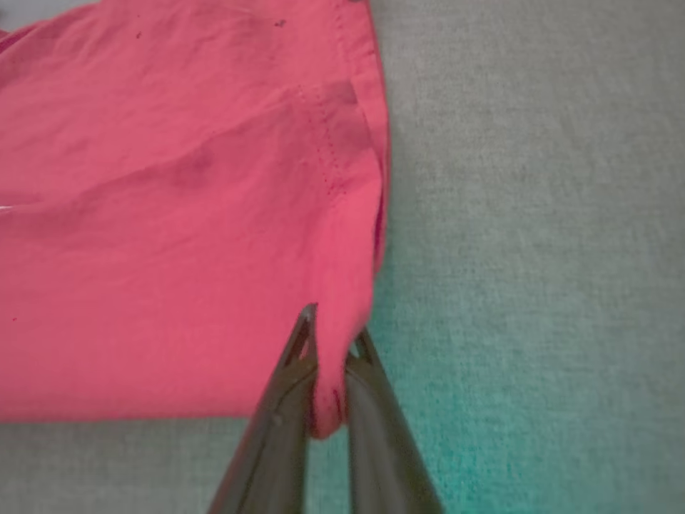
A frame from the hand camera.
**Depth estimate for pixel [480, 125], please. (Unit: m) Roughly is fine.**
It's about 0.14 m away.

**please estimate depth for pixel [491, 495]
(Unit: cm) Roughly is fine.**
Depth: 10 cm.

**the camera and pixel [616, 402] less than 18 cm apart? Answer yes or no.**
Yes

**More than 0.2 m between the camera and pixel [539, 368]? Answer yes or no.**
No

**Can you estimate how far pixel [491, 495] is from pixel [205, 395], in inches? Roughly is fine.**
They're about 4 in apart.

